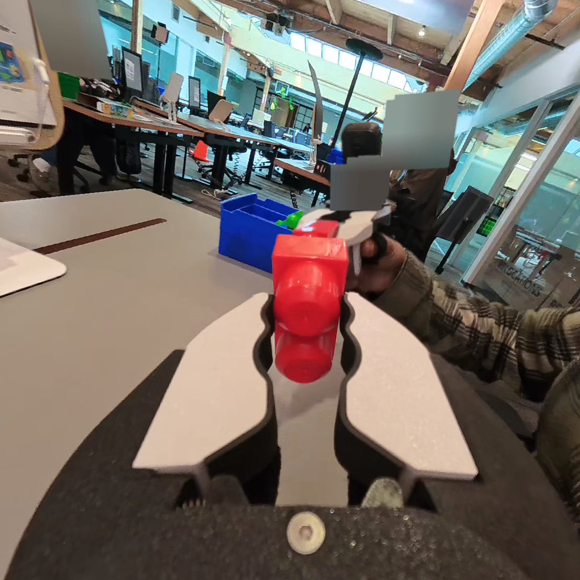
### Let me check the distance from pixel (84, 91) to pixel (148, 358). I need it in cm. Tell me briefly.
The direct distance between pixel (84, 91) and pixel (148, 358) works out to 269.6 cm.

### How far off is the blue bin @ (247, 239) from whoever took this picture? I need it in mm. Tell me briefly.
The camera sees the blue bin @ (247, 239) at a depth of 631 mm.

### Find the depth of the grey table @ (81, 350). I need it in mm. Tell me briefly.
The grey table @ (81, 350) lies at roughly 328 mm from the camera.

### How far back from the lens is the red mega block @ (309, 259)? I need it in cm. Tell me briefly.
Relative to the camera, the red mega block @ (309, 259) sits at a depth of 12.9 cm.

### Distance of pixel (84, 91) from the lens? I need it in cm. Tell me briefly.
The distance from the camera to pixel (84, 91) is 231.5 cm.

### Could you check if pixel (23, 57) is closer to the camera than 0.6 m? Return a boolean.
true

